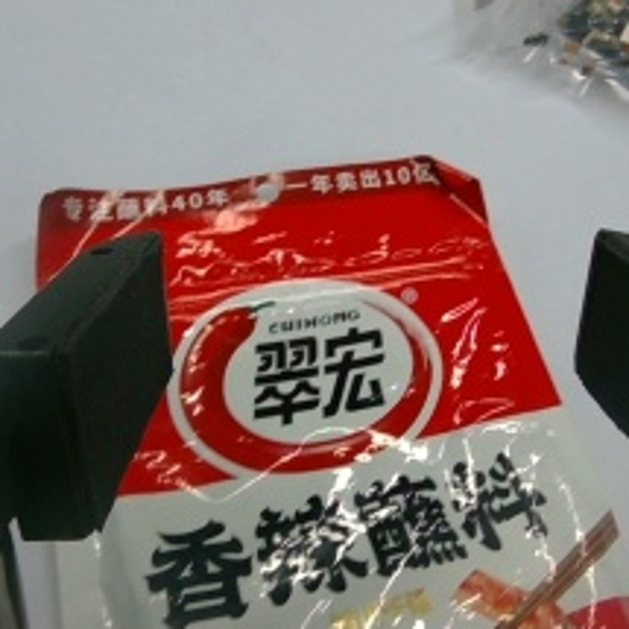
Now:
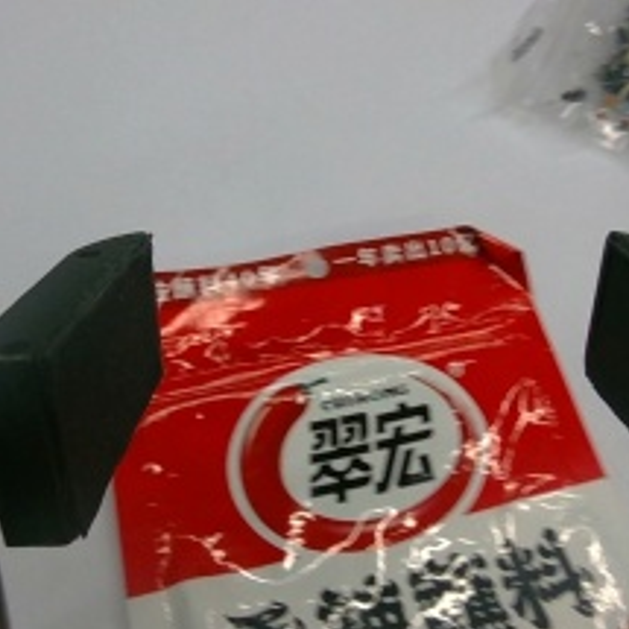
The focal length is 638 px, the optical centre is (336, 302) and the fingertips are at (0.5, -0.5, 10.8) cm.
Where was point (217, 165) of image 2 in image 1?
[171, 95]
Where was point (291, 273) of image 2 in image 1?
[240, 197]
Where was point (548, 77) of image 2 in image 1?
[511, 24]
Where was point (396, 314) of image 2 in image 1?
[349, 241]
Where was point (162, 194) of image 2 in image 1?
[113, 123]
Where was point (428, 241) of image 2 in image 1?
[384, 170]
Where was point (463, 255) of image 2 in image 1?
[420, 185]
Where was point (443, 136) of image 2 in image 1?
[404, 75]
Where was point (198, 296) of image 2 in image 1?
[141, 216]
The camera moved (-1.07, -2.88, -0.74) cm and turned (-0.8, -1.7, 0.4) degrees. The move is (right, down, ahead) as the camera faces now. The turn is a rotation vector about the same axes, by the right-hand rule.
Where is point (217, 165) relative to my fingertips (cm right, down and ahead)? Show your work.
Match in image 1: (171, 95)
Lens distortion: small
Without the rotation = (171, 95) rotated by (0.8, 1.7, -0.4) degrees = (189, 88)
Disparity in y = 88 - 165 = -77 px
Pixels from centre = 88 - 302 = -214 px
Depth = (focal length * move down - pixels from centre * move ahead) / disparity = (638 * (-2.88) - (-214) * (-0.74)) / (-77) = (-1837.44 - 158.36) / (-77) = -1995.8 / (-77) = 25.9 cm
Right of the camera = (x - centre x) * depth / focal length = (217 - 336) * 25.9 / 638 = -4.8 cm
Down from the camera = (y - centre y) * depth / focal length = (165 - 302) * 25.9 / 638 = -5.6 cm
Offset = (right, down, depth) - fingertips = (-4.8, -5.6, 25.9) - (0.5, -0.5, 10.8) = (-5.3, -5.1, 15.1) cm
Is that point where the fingertips would close? no
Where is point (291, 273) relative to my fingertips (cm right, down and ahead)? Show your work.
Match in image 1: (240, 197)
Lens distortion: small
Without the rotation = (240, 197) rotated by (0.8, 1.7, -0.4) degrees = (258, 189)
Disparity in y = 189 - 273 = -84 px
Pixels from centre = 189 - 302 = -113 px
Depth = (focal length * move down - pixels from centre * move ahead) / disparity = (638 * (-2.88) - (-113) * (-0.74)) / (-84) = (-1837.44 - 83.62) / (-84) = -1921.06 / (-84) = 22.9 cm
Right of the camera = (x - centre x) * depth / focal length = (291 - 336) * 22.9 / 638 = -1.6 cm
Down from the camera = (y - centre y) * depth / focal length = (273 - 302) * 22.9 / 638 = -1.0 cm
Offset = (right, down, depth) - fingertips = (-1.6, -1.0, 22.9) - (0.5, -0.5, 10.8) = (-2.1, -0.5, 12.1) cm
Is that point where the fingertips would close? no
